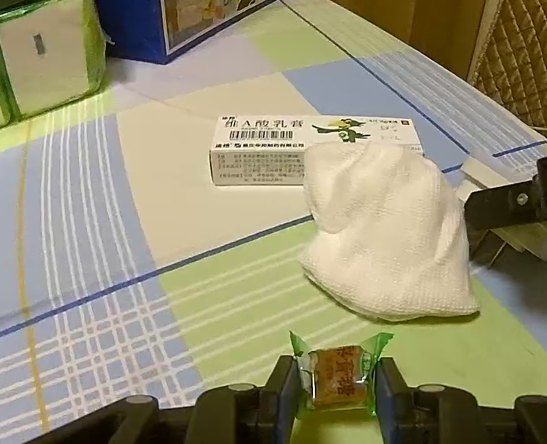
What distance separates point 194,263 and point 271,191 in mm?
70

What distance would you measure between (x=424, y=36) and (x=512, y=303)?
2.474 feet

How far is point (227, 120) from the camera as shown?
11.47 inches

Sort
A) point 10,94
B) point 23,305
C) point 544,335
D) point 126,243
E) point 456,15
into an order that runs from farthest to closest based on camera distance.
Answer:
1. point 456,15
2. point 10,94
3. point 126,243
4. point 23,305
5. point 544,335

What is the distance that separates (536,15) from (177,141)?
0.694m

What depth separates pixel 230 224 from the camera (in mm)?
263

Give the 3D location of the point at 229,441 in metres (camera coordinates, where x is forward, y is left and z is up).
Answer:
(0.077, 0.009, -0.039)

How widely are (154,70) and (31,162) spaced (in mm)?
151

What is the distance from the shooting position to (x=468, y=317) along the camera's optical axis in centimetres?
21.2

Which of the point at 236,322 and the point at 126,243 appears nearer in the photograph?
the point at 236,322

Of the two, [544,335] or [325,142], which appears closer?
[544,335]

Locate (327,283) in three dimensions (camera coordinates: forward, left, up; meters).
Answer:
(0.214, -0.025, -0.028)

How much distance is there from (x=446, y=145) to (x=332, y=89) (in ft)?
0.358

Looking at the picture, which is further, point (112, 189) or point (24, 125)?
point (24, 125)

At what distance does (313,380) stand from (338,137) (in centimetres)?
17.2

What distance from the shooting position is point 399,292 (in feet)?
0.664

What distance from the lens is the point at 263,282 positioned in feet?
0.764

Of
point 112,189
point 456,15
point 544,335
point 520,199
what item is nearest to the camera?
point 520,199

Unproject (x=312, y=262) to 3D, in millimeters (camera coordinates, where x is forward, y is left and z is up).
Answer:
(219, -18, -19)

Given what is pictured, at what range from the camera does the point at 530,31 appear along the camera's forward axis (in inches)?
27.18

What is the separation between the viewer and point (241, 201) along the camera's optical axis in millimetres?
278

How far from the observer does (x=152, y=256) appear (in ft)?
0.809

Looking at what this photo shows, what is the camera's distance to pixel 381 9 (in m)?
0.740
